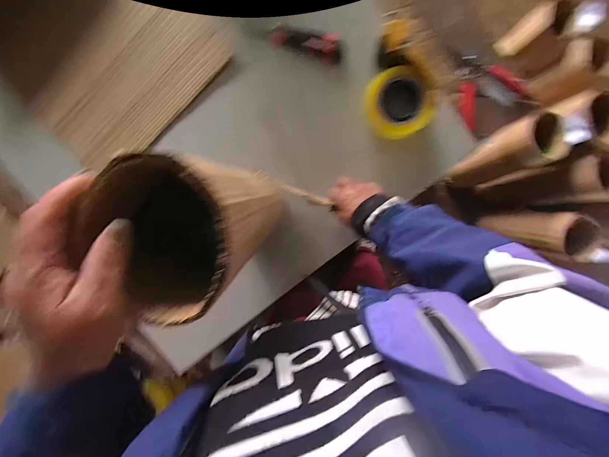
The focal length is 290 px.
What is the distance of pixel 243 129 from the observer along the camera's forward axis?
62.5 centimetres

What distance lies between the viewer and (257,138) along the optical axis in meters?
0.626

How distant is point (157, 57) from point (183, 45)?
0.200 ft

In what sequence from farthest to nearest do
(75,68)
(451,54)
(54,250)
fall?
(75,68) > (451,54) > (54,250)

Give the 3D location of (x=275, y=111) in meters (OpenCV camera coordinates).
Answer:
(-0.061, -0.244, 0.611)

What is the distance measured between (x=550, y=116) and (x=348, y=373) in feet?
3.402

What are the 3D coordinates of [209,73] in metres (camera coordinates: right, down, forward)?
(-0.194, -0.316, 0.595)

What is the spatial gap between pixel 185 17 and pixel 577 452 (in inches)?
30.70

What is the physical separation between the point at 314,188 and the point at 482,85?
0.379 meters

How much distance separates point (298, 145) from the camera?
618mm

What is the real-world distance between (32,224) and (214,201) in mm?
107

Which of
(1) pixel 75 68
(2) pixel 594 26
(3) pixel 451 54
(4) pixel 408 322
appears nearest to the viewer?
(4) pixel 408 322

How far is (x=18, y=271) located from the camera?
0.172 meters

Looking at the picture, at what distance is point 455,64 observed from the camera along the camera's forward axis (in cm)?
56.6

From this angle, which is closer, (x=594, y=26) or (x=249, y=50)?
(x=249, y=50)

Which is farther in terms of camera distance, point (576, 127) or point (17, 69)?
point (576, 127)

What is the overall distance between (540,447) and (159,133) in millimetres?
690

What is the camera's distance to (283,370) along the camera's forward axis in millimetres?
235

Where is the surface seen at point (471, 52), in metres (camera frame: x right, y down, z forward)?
(0.321, -0.336, 0.561)

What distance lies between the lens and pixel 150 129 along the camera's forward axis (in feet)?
1.979

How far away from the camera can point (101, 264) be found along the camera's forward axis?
18.9 cm

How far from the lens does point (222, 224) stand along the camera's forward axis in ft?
0.643

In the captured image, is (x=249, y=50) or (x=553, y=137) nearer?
(x=249, y=50)
